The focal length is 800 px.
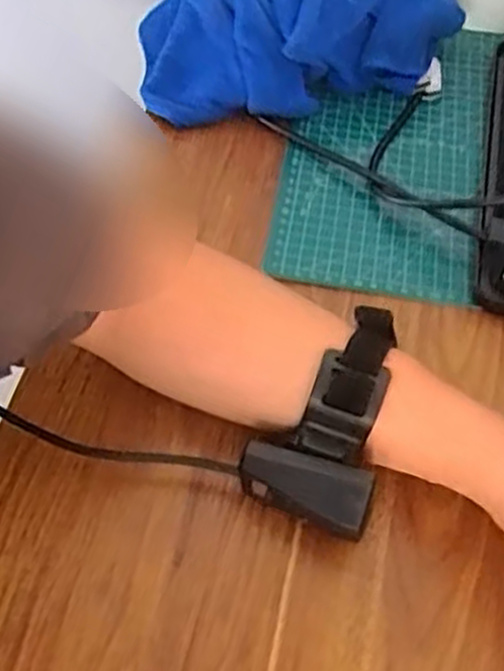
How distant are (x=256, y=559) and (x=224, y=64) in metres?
0.361

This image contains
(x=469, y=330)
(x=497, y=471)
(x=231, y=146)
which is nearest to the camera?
(x=497, y=471)

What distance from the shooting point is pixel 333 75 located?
2.006 feet

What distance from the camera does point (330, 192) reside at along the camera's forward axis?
56.5cm

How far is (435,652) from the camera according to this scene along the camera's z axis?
38.8 centimetres

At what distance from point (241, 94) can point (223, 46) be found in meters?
0.037

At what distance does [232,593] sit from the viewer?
40.6cm

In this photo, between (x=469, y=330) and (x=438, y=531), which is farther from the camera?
(x=469, y=330)

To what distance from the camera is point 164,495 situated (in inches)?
17.24

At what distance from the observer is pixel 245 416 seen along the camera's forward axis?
0.430 metres

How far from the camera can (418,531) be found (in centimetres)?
42.1

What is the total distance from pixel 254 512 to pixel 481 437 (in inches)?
5.01

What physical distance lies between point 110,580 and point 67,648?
3.7 cm

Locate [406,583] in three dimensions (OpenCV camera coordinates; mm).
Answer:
(80, 128, 408)

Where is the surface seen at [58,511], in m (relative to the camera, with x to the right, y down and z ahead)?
(-0.102, 0.093, 0.427)

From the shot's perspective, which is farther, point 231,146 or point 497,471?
point 231,146

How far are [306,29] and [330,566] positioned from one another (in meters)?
0.388

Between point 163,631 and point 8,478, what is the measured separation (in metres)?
0.118

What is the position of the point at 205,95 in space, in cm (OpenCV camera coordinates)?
(-3.3, -17.8, 59.4)

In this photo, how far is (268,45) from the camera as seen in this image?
581mm

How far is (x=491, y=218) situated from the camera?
0.515m

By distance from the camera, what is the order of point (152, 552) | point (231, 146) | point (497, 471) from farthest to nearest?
point (231, 146), point (152, 552), point (497, 471)

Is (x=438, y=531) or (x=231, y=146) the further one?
(x=231, y=146)
